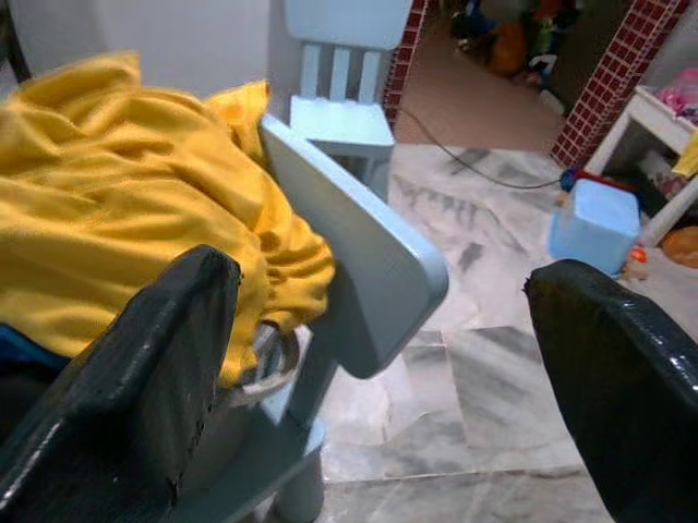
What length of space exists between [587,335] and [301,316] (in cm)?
32.5

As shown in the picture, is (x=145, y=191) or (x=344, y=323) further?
(x=344, y=323)

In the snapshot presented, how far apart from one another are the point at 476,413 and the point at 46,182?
36.85 inches

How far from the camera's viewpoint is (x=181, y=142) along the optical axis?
15.50 inches

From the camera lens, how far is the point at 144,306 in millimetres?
70

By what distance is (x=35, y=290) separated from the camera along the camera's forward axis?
0.914 ft

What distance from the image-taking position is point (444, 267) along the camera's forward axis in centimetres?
38.6

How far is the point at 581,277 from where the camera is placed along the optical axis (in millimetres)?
85

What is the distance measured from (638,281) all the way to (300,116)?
1171 mm

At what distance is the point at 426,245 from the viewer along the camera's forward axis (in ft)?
1.301

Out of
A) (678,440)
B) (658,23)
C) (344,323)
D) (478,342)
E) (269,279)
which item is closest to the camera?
(678,440)

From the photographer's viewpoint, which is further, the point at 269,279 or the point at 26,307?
the point at 269,279

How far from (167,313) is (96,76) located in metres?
0.388

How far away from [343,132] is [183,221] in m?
0.972

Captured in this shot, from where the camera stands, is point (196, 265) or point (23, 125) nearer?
point (196, 265)

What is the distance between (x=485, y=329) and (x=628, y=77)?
110.2 cm

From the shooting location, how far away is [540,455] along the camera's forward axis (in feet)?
3.128

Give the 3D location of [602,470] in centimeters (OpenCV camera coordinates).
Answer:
(4.4, 3.7, 7.7)

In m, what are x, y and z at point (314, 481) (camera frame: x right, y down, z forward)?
(-0.056, 0.371, 0.735)

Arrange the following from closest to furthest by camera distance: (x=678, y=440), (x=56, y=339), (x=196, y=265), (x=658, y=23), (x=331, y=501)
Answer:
1. (x=678, y=440)
2. (x=196, y=265)
3. (x=56, y=339)
4. (x=331, y=501)
5. (x=658, y=23)

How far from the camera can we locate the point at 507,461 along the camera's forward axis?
93.3cm

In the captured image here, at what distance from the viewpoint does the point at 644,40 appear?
1497 mm

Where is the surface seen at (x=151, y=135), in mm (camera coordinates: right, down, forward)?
(-155, -95, 348)
